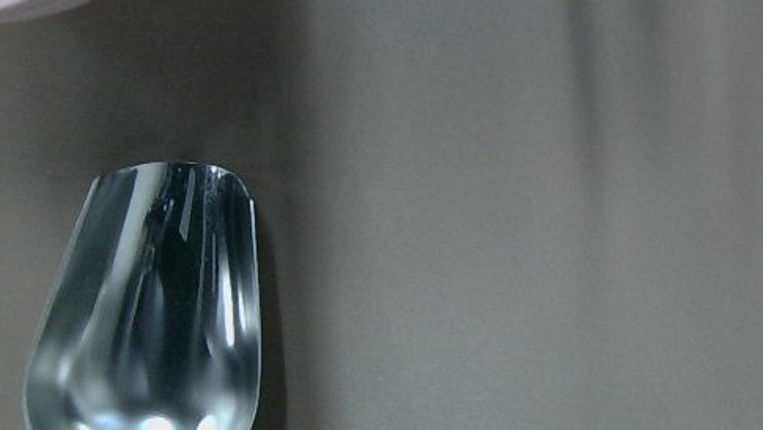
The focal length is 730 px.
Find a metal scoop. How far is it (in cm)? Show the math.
Location: (143, 372)
Edge pixels: (24, 404), (257, 404)
Size in the image = 257 - 24 = 233 px
Real size: about 9.3 cm
Depth = focal length * real size / size in the image = 730 * 9.3 / 233 = 29.1 cm
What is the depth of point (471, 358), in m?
0.343
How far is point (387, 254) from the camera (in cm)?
33.8
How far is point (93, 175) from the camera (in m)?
0.331
